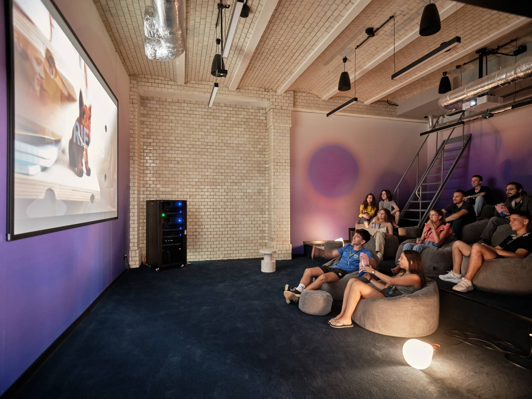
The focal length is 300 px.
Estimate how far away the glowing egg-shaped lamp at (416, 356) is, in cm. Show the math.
Edge pixels: (402, 354), (433, 354)
Real size ≈ 24.7 cm
Apparent size = 433 − 402 = 31 px
Distance = focal length × real size / apparent size = 300 × 24.7 / 31 = 239.0 cm
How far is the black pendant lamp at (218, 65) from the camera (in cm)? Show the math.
Edge pixels: (219, 53), (219, 77)
Real size ≈ 36.3 cm
Apparent size = 77 − 53 = 24 px
Distance = focal length × real size / apparent size = 300 × 36.3 / 24 = 453.8 cm
